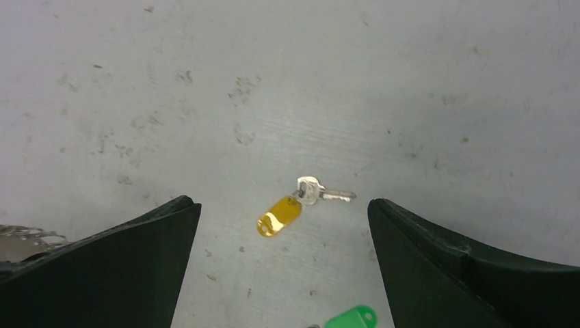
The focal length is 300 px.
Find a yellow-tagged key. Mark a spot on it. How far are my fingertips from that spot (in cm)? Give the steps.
Where the fingertips would meet: pixel (281, 199), depth ≈ 14.9 cm
Yellow-tagged key: pixel (284, 211), depth ≈ 27.7 cm
Ahead = object depth − fingertip depth = 27.7 − 14.9 = 12.8 cm
Right of the fingertips ≈ 0.0 cm
Down from the fingertips ≈ 2.7 cm
Straight-line distance = √(ahead² + right² + down²) = √(12.8² + 0.0² + 2.7²) = 13.1 cm
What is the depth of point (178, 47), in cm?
31.7
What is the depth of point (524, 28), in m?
0.232
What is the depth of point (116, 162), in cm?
33.5
